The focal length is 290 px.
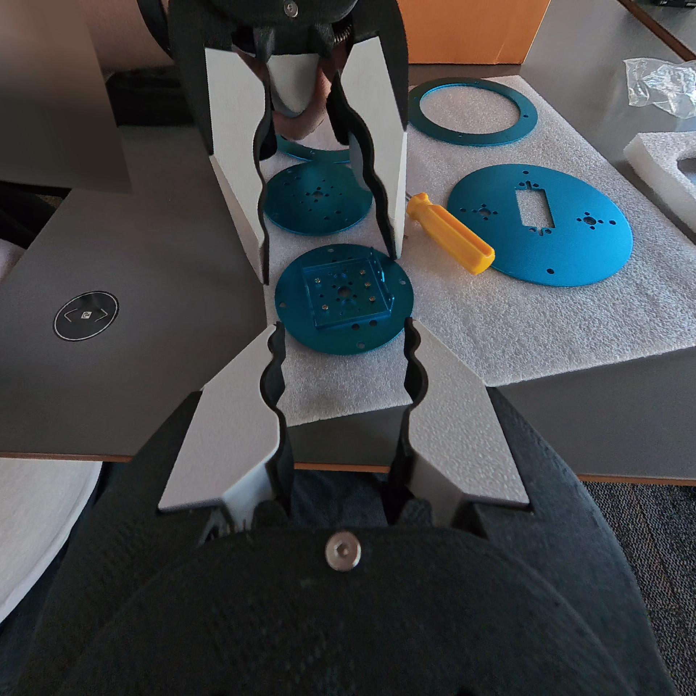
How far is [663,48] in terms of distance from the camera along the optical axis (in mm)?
340

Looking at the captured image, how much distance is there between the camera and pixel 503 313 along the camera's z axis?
168 millimetres

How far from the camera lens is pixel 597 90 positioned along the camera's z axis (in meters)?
0.292

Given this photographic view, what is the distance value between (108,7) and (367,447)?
0.372 metres

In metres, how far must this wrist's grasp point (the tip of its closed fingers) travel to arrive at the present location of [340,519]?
0.211

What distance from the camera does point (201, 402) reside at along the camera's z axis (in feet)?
0.283

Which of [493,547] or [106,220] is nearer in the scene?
[493,547]

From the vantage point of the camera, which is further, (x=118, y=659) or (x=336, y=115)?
(x=336, y=115)

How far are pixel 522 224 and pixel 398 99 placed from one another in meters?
0.114

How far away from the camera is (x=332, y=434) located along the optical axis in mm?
139

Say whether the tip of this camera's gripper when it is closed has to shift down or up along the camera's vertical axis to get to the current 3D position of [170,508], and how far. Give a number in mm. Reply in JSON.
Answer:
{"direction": "down", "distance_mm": 46}

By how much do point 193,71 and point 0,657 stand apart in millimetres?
383

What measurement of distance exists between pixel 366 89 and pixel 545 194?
15.3 centimetres

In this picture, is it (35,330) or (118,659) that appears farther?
(35,330)

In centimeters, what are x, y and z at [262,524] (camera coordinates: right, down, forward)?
(-1.7, 3.5, 5.7)

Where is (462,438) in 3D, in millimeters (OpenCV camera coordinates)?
(30, 23, 75)

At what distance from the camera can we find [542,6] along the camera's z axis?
11.14 inches

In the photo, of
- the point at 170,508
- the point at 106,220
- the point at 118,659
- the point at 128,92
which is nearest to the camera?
the point at 118,659

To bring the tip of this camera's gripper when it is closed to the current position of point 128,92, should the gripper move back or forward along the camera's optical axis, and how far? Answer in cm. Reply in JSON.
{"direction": "forward", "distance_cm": 10.2}

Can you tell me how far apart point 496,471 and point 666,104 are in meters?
0.405

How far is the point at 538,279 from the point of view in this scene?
0.576 feet

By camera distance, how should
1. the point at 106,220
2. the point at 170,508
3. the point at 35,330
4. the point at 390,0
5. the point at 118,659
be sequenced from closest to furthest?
the point at 118,659 → the point at 170,508 → the point at 390,0 → the point at 35,330 → the point at 106,220

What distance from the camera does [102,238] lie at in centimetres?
20.1

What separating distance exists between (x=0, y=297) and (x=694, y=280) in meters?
0.420

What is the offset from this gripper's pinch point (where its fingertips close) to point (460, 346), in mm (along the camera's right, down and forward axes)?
(62, 12, 5)

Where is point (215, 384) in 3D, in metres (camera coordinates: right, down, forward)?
(-0.042, 0.012, 0.094)

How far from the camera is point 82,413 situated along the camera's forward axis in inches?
5.69
